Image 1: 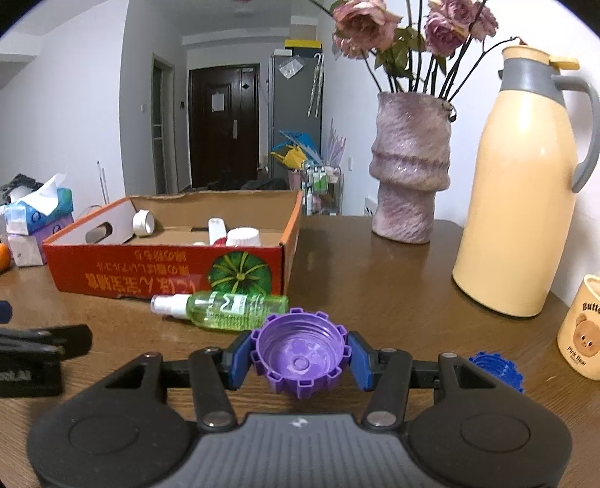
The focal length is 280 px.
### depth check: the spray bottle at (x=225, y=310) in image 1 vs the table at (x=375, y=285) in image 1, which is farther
the table

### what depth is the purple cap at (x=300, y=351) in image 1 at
approx. 14.4 centimetres

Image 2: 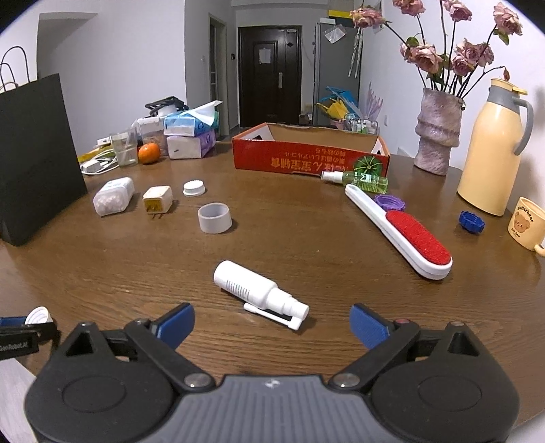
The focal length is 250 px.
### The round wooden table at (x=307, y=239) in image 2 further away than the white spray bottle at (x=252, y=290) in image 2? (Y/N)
Y

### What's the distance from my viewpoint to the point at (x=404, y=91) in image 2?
approx. 129.0 centimetres

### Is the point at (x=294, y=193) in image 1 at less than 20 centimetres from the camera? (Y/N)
N

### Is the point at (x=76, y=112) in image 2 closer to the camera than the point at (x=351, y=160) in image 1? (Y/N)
N

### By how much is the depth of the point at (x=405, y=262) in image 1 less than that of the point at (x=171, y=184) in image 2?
11.8 centimetres

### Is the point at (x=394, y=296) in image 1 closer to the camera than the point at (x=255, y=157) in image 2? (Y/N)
Y

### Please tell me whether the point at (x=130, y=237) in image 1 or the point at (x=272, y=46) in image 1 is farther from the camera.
the point at (x=272, y=46) in image 1

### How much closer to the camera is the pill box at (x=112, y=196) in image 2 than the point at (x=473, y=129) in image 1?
15.2 centimetres

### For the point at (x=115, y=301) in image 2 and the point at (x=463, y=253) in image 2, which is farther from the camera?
the point at (x=463, y=253) in image 2

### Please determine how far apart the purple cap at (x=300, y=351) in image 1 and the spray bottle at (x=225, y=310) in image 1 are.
approx. 10.2 centimetres

